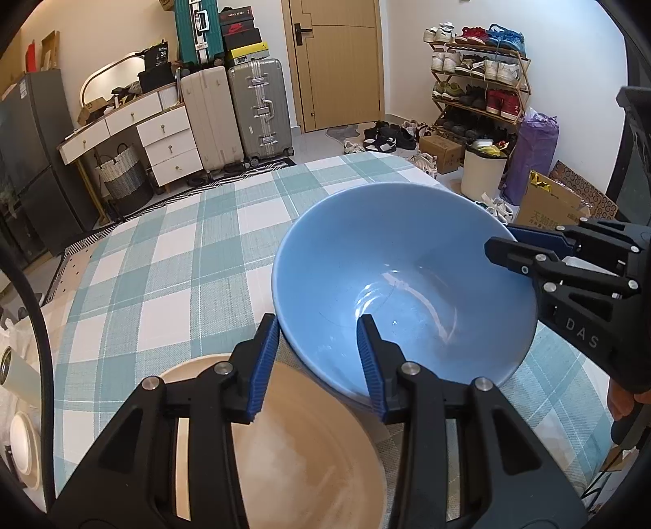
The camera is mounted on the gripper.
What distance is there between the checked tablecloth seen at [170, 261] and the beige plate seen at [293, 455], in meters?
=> 0.367 m
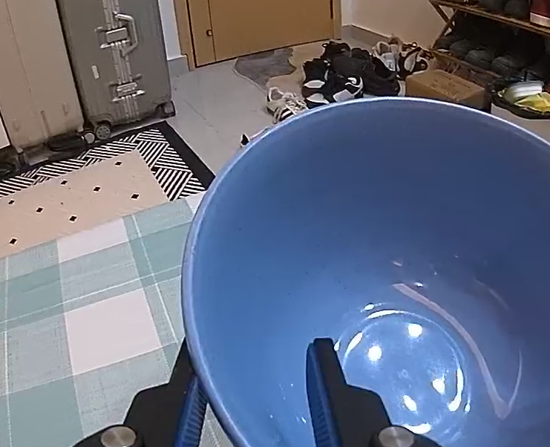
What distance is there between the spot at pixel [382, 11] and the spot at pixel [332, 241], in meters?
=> 2.917 m
